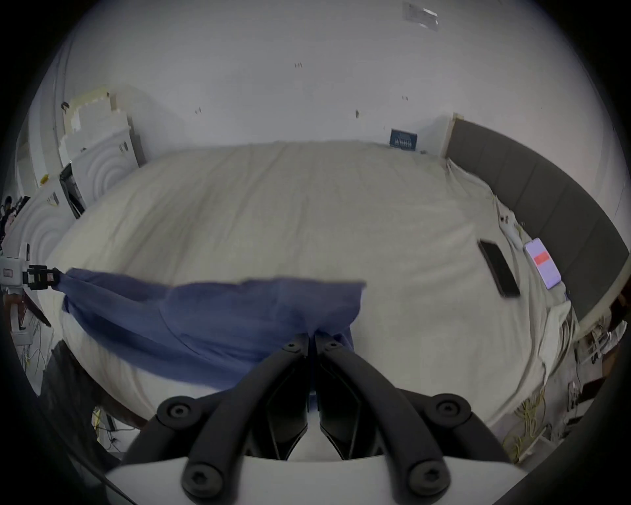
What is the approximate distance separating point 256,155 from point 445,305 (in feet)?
2.645

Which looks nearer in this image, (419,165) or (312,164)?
(312,164)

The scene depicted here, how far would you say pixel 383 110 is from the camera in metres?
0.814

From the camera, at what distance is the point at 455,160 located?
29.66 inches

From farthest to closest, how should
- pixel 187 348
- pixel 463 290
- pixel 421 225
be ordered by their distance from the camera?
pixel 421 225
pixel 463 290
pixel 187 348

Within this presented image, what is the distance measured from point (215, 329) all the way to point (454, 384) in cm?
31.4

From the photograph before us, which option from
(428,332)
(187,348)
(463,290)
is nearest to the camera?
(187,348)

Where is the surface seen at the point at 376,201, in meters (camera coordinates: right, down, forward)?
(0.147, -0.127, 0.428)

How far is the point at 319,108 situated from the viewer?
2.741ft

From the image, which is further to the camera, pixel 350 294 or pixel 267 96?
pixel 267 96

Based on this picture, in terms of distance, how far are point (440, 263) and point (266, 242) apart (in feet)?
1.058

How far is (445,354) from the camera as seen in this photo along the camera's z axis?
18.9 cm

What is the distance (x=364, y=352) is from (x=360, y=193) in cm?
37.1

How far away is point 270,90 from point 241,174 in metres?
0.684

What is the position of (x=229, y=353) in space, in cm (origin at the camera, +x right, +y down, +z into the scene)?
(-9.8, 11.4, 17.8)

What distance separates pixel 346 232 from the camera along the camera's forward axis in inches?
13.63

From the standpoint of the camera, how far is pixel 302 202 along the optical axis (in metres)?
0.411

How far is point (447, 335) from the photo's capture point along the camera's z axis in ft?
0.682

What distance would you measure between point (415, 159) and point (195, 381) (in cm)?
104.0

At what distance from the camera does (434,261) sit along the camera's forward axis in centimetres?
30.5

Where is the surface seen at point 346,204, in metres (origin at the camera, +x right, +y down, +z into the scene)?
(0.071, -0.112, 0.412)

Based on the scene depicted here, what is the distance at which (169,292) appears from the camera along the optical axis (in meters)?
0.220

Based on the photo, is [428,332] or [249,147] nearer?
[428,332]
